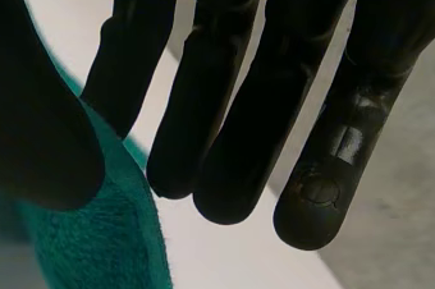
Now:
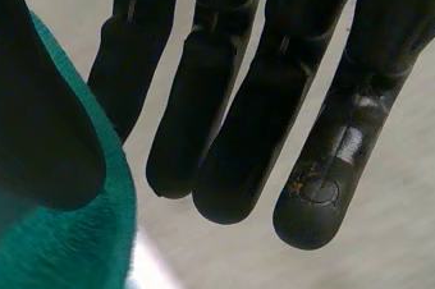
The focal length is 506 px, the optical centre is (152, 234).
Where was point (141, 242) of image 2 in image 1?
hidden
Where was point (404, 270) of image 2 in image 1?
out of view
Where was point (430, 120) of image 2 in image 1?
out of view
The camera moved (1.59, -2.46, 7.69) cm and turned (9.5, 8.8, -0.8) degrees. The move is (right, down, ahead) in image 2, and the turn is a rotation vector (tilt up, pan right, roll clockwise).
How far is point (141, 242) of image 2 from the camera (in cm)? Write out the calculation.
In image 1: hidden, so can't triangulate
Depth ≈ 66.1 cm
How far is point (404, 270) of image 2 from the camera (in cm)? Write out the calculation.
In image 1: out of view, so can't triangulate
Depth ≈ 55.9 cm
